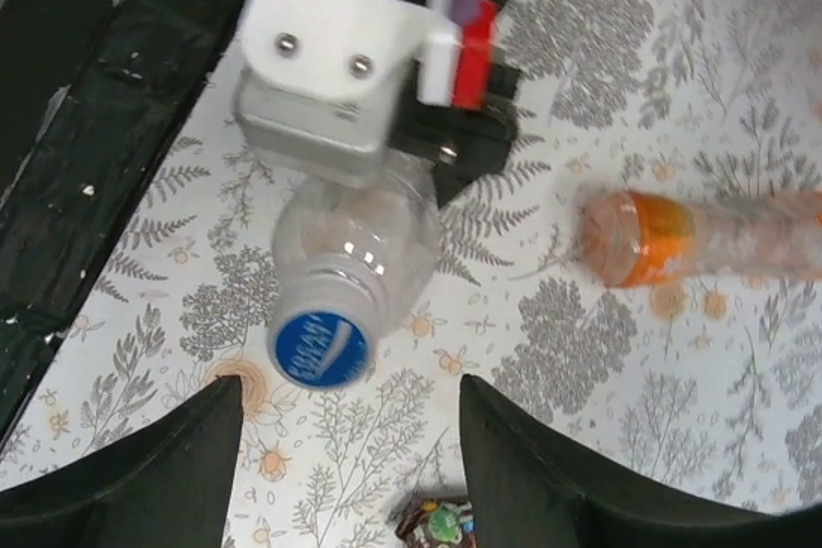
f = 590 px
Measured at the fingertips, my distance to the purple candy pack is 27.0 cm.
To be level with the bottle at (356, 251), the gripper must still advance 4.7 cm.
